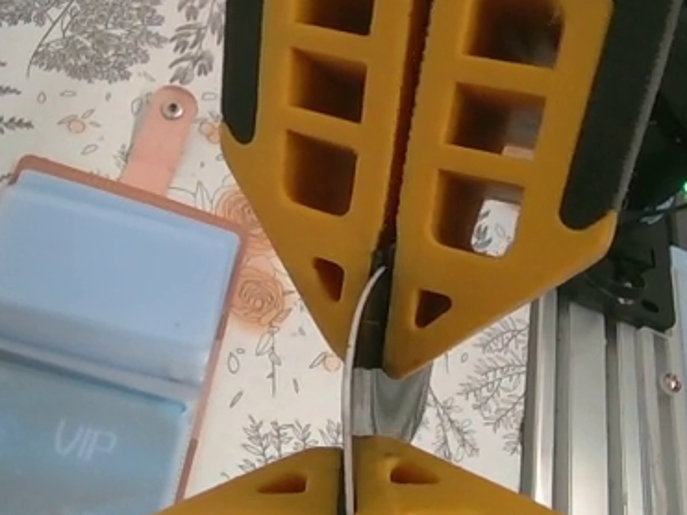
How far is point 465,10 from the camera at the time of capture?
0.082 meters

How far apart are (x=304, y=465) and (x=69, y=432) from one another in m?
0.200

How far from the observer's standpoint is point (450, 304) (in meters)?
0.097

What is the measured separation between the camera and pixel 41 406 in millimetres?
260

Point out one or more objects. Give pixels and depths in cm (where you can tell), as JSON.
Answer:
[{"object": "teal credit card marked VIP", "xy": [26, 441], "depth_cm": 25.3}, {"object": "thin credit card", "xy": [387, 404]}]

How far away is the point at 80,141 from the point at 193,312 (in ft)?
0.328

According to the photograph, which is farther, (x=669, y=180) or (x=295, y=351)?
(x=669, y=180)

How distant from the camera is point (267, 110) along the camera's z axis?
3.82 inches

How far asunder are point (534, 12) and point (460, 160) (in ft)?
0.063

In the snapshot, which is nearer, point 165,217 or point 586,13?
point 586,13

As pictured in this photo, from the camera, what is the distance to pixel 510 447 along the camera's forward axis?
33.4 centimetres

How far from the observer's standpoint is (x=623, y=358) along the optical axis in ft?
1.267

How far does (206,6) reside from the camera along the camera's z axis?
1.321 feet

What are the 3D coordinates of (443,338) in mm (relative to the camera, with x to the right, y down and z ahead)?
(13, 11, 98)

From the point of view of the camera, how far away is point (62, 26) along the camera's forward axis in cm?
35.7

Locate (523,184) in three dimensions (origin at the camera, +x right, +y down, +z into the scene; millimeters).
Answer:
(21, -9, 86)

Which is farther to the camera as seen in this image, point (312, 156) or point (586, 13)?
point (312, 156)

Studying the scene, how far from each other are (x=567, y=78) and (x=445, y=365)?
272 millimetres
